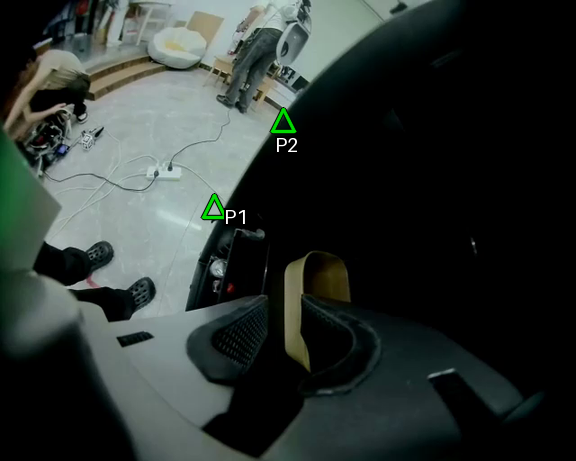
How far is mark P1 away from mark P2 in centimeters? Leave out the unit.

87.8

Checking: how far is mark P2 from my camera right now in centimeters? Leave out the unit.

10.1

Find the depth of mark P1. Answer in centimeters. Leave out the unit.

83.3

